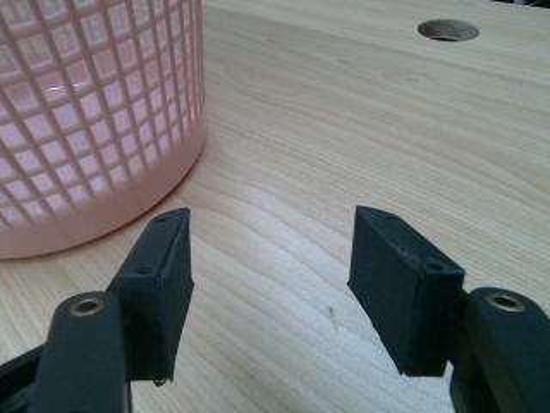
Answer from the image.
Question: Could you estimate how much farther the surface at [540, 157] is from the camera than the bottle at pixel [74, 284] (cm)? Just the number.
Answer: no bottle in this image

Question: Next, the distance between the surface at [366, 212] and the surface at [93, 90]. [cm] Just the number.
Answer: 10.9

